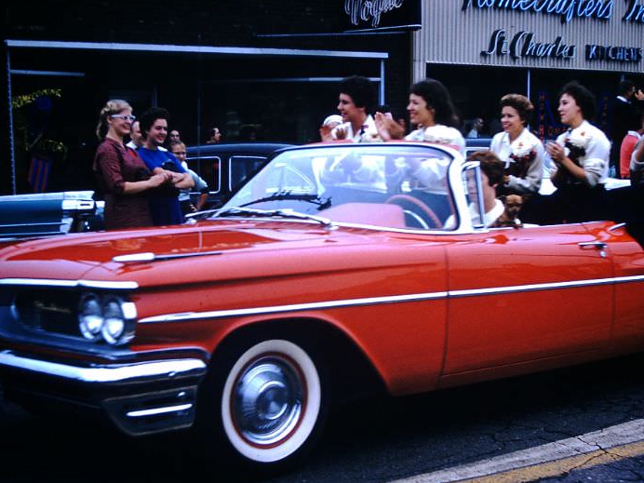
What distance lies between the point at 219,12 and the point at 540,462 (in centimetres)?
1034

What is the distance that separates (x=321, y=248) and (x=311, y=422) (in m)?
0.77

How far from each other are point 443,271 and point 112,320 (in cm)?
163

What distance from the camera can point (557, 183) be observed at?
6.04 meters

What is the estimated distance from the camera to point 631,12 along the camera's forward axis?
64.3 ft

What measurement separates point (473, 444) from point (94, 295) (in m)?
2.01

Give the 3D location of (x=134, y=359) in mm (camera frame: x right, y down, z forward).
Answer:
(-696, 439, 3332)

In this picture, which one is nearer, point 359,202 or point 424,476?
point 424,476

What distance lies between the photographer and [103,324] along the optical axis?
341cm

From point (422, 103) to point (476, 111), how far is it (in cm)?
1184

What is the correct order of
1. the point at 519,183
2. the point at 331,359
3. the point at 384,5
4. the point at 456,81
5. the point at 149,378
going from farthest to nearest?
the point at 456,81 → the point at 384,5 → the point at 519,183 → the point at 331,359 → the point at 149,378

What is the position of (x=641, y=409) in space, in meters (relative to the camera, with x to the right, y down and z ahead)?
(1.76, 0.93, 5.00)

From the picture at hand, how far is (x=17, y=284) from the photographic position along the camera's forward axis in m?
3.68

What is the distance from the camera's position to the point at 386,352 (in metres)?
4.06

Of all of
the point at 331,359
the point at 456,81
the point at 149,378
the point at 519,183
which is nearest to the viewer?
the point at 149,378

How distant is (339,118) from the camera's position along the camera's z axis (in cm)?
753

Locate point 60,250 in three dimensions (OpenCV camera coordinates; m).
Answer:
(-1.13, 0.04, 3.86)

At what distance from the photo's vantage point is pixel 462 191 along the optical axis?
182 inches

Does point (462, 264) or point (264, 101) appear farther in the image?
point (264, 101)

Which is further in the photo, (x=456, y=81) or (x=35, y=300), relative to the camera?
(x=456, y=81)

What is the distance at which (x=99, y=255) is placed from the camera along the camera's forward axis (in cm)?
368

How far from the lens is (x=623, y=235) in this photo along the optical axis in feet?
17.3

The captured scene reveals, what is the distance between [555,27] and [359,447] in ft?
50.8
